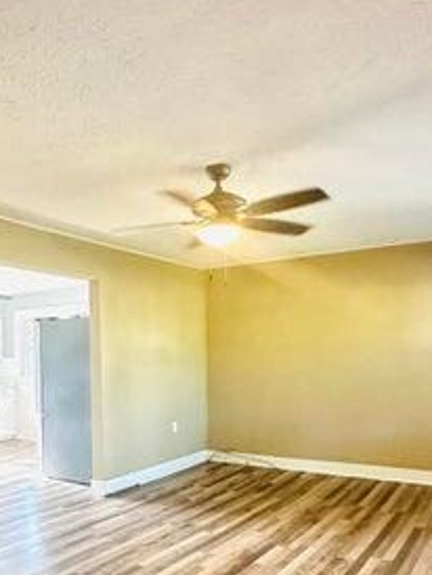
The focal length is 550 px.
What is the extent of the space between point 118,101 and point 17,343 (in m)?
6.88

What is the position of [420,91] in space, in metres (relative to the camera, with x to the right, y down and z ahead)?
(0.85, -0.80, 2.77)

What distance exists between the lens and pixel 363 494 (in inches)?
212

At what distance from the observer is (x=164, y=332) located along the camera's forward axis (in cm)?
631

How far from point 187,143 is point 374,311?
376 centimetres

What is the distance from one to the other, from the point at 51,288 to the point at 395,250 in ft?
16.1

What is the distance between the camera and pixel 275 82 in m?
2.58

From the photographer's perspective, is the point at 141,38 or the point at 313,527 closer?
the point at 141,38

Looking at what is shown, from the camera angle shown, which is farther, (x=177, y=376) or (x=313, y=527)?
(x=177, y=376)

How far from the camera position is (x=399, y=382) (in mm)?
6068

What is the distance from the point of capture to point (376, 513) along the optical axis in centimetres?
475

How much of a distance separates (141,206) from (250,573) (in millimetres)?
2711

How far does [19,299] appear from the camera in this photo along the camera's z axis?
8856 mm

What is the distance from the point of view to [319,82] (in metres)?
2.61

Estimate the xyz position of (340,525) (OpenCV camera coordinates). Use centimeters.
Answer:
(98, 193, 434)

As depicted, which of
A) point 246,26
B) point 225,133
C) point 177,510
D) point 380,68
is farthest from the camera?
point 177,510

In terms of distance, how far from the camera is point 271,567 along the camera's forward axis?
338 cm

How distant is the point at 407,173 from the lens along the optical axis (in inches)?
154

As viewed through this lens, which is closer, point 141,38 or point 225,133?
point 141,38

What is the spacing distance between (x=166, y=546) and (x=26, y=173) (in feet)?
8.88

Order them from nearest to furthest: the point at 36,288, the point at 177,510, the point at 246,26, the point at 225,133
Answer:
the point at 246,26
the point at 225,133
the point at 177,510
the point at 36,288

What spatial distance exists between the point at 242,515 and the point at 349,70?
3475mm

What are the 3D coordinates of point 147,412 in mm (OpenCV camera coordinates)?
(-773, 1408, 5887)
